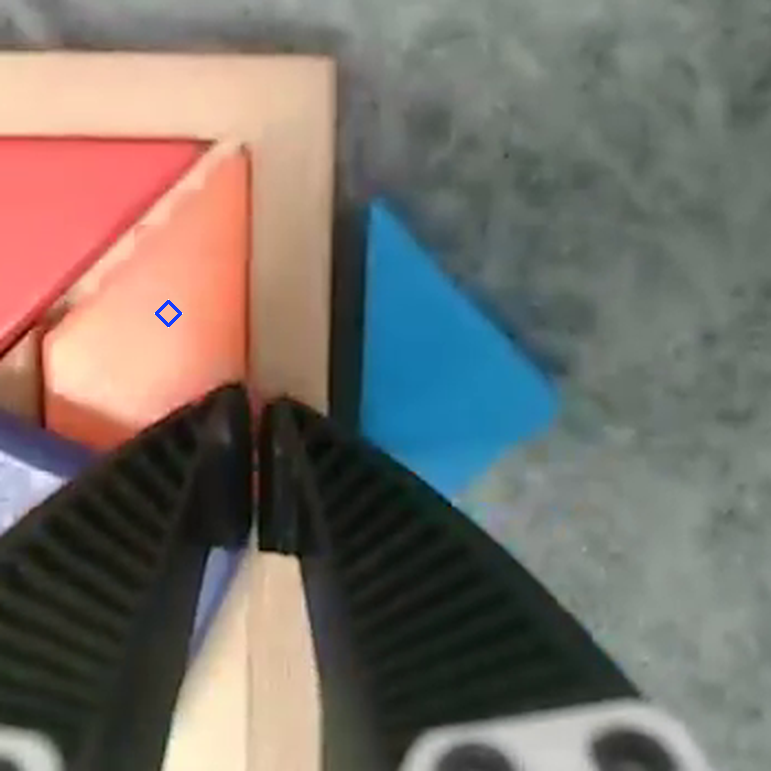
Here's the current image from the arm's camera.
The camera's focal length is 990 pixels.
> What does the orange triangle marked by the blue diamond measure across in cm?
2.2 cm
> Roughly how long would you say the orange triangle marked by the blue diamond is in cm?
3.4 cm
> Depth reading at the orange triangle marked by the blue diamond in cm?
12.0 cm
